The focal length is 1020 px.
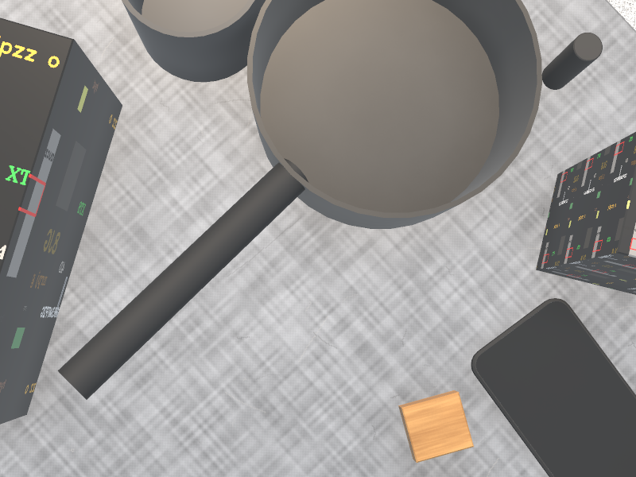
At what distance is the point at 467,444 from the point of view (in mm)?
645

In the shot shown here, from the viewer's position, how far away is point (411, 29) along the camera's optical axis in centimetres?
68.1

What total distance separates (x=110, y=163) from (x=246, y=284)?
120 mm

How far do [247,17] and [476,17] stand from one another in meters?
0.16

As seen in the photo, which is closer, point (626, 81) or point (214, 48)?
point (214, 48)

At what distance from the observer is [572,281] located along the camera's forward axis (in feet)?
2.21

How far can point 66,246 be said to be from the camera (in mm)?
630

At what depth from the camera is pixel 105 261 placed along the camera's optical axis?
66.5cm

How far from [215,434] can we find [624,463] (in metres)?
0.26

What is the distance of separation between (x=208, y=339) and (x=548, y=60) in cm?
29.3

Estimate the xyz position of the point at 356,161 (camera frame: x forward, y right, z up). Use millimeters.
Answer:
(672, 25, 51)

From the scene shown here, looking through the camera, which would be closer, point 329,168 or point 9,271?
point 9,271

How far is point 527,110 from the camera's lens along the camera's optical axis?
599 millimetres

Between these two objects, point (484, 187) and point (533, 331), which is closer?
point (484, 187)

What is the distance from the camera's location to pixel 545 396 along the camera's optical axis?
0.66m

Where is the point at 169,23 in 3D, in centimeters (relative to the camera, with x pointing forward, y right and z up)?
(67.6, -9.8, 14.2)

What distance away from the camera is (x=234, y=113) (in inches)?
26.63
